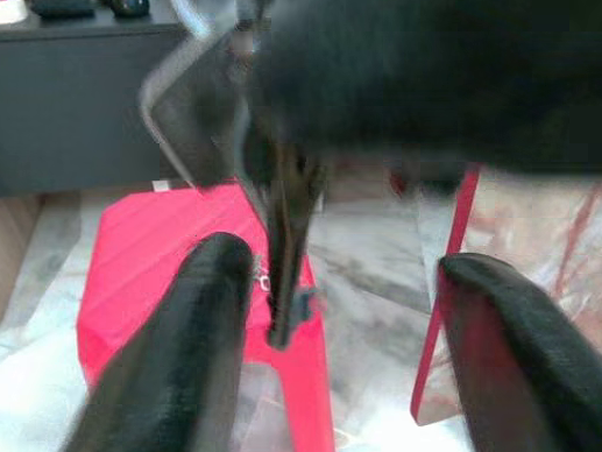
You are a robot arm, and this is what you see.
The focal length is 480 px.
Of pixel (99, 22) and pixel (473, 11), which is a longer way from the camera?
That's pixel (99, 22).
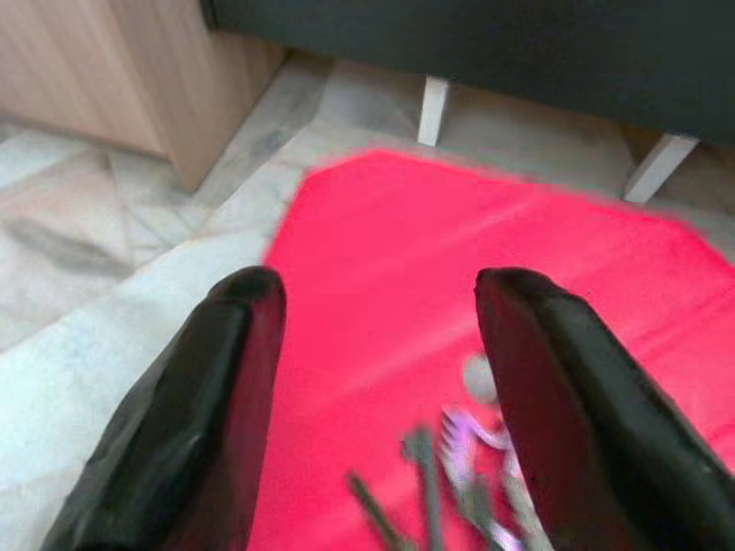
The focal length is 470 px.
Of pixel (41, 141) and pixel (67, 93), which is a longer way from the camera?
That's pixel (41, 141).
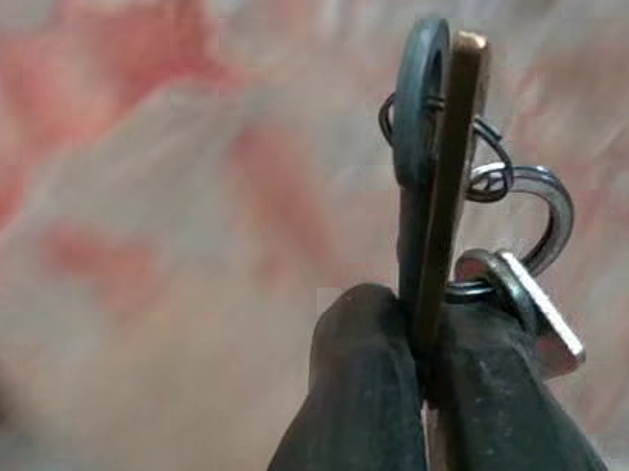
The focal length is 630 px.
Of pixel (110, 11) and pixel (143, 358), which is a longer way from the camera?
That's pixel (143, 358).
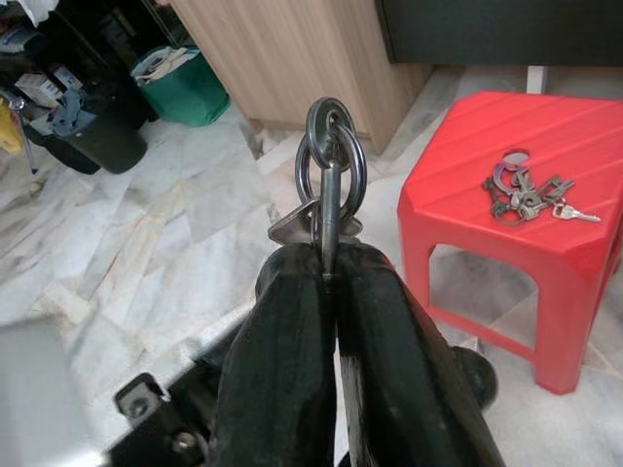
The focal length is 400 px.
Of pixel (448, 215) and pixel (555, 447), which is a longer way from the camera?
That's pixel (555, 447).
